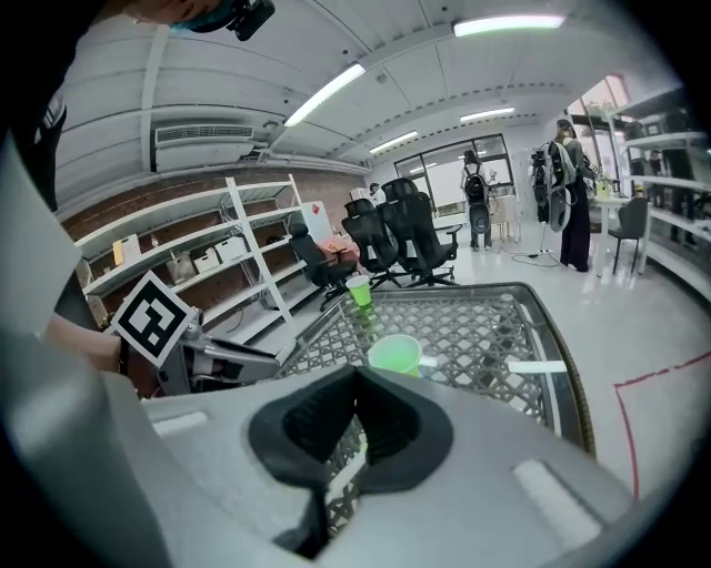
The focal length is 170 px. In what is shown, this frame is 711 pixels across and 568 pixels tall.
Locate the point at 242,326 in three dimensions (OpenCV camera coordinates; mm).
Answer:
(-1596, 609, 2023)

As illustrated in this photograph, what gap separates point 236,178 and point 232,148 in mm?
599

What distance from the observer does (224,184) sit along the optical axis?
2.01m

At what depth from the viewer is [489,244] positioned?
7.524 ft

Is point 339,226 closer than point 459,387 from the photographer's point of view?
No

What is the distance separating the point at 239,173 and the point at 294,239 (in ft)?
5.80

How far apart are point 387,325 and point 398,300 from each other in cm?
12.3

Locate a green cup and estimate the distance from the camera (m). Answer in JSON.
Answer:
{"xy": [394, 356], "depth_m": 0.242}

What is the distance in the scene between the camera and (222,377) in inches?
5.45

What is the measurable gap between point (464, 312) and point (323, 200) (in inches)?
163.19

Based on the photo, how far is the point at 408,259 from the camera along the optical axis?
1.51m

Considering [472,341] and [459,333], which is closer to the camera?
[472,341]

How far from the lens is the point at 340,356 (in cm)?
37.2

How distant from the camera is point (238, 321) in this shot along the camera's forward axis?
6.959ft

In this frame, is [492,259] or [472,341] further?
[492,259]

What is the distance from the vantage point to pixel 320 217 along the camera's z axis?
284.8 centimetres

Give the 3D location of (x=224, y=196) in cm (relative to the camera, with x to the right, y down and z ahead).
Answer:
(-174.2, -113.1, 171.6)

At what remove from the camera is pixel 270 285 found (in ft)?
6.67
